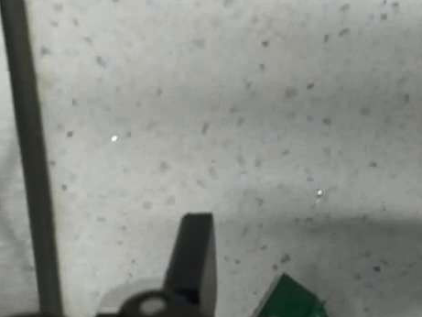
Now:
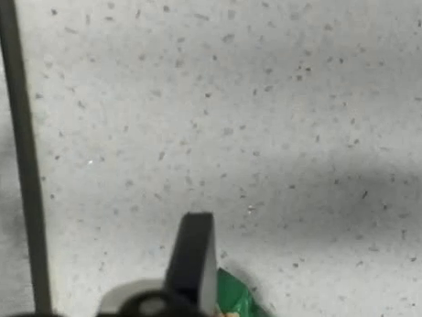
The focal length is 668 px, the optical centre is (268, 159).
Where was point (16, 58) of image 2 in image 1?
[17, 1]
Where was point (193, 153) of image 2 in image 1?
[249, 127]
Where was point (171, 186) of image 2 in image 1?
[220, 172]
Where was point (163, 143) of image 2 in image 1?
[210, 114]
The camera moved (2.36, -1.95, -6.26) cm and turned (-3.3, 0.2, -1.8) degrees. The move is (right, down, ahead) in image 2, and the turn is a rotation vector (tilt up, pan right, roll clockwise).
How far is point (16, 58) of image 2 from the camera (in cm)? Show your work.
Same point in image 1: (17, 1)
Lens distortion: small
With the camera's turn undone = (17, 1) rotated by (3.3, -0.2, 1.8) degrees = (16, -49)
Shift in y = -49 - 58 = -107 px
Pixels from centre = -49 - 159 = -208 px
Depth = (focal length * move down - pixels from centre * move ahead) / shift = (668 * (-1.95) - (-208) * (-6.26)) / (-107) = (-1302.6 - 1302.08) / (-107) = -2604.68 / (-107) = 24.3 cm
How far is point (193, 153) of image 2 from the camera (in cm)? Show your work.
Same point in image 1: (249, 127)
Lens distortion: small
With the camera's turn undone = (249, 127) rotated by (3.3, -0.2, 1.8) degrees = (248, 88)
Shift in y = 88 - 153 = -65 px
Pixels from centre = 88 - 159 = -71 px
Depth = (focal length * move down - pixels from centre * move ahead) / shift = (668 * (-1.95) - (-71) * (-6.26)) / (-65) = (-1302.6 - 444.46) / (-65) = -1747.06 / (-65) = 26.9 cm
